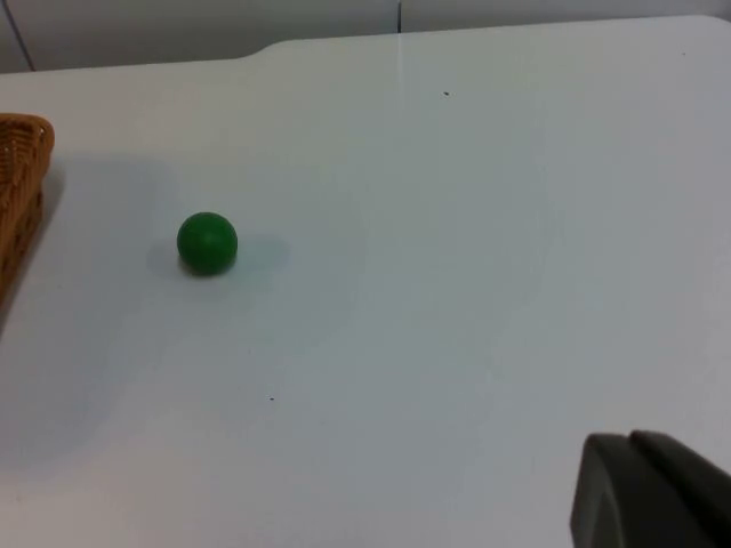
true distance point (323, 483) to point (398, 321): 13.0 cm.
measured depth of point (610, 521): 10.2 cm.
point (109, 75) distance from lens: 70.4 cm.
farther-by point (495, 146) vs point (383, 517): 22.6 cm.
range offset point (251, 127) behind point (398, 321): 15.7 cm.
